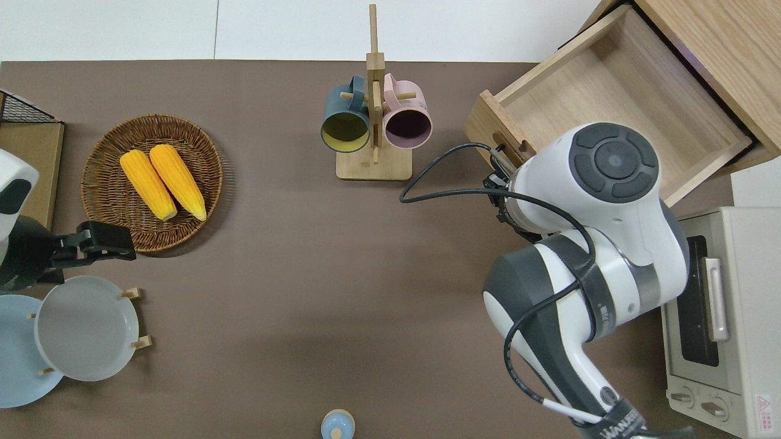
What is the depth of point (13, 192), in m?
0.343
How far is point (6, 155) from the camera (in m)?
0.349
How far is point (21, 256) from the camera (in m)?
0.373
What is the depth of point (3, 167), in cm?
34.1
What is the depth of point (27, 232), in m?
0.383
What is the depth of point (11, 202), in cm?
34.5
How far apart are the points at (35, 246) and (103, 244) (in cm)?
5.5
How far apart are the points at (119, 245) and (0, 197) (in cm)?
13.0
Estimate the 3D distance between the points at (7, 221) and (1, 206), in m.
0.016
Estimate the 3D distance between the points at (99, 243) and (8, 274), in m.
0.075
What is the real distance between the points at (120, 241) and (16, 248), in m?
0.106
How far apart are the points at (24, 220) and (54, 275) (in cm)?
14.9
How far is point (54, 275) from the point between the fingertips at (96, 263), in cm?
4.4
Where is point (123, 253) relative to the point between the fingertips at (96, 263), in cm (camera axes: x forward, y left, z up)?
-2.3, -4.8, 1.4
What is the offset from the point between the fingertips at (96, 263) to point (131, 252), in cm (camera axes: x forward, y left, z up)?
-1.6, -5.3, 1.5
